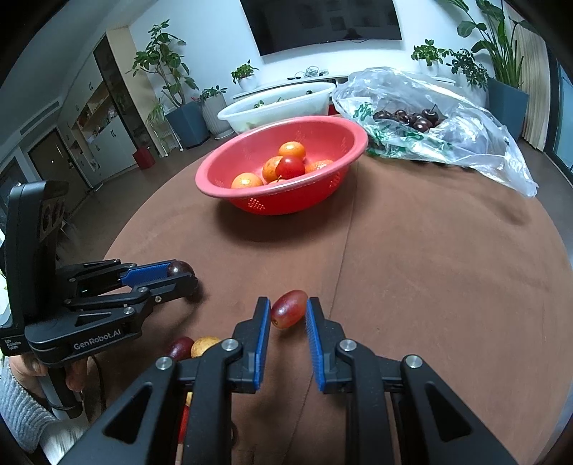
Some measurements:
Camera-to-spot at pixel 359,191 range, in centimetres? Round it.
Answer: approx. 23 cm
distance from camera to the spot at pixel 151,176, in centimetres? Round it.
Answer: approx. 212 cm
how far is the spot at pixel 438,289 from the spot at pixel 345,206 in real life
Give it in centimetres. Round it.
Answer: approx. 12 cm
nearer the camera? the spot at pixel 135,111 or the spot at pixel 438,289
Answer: the spot at pixel 438,289
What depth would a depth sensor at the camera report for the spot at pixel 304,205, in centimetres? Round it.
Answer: approx. 21 cm
